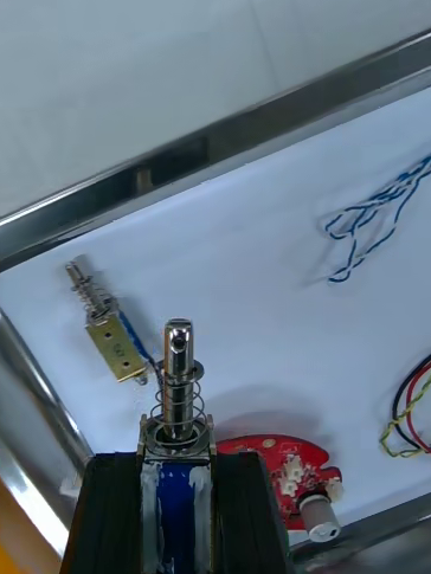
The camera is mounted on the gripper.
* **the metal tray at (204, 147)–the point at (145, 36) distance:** 1.9 inches
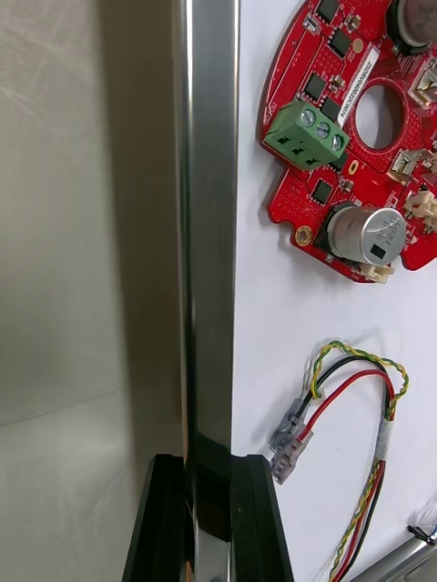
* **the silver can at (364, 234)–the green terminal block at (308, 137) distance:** 1.3 inches
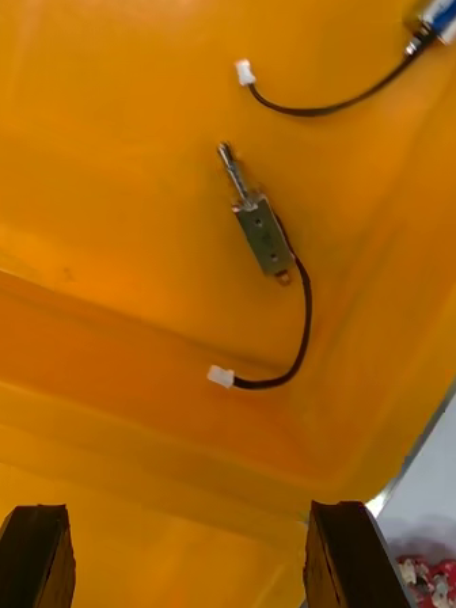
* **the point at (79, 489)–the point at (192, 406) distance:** 4.0 inches
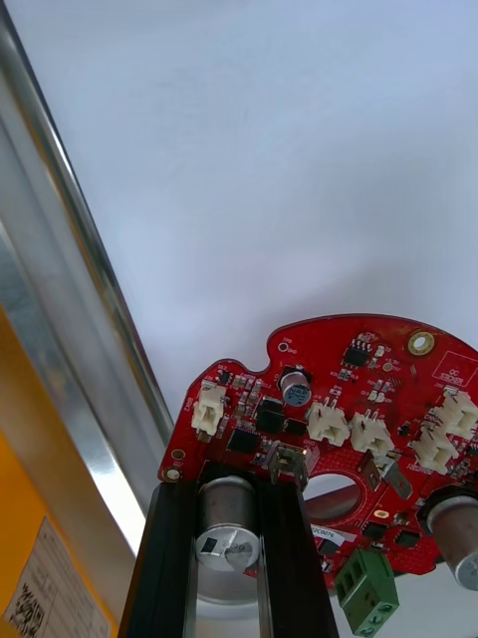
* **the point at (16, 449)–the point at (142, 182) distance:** 4.6 inches
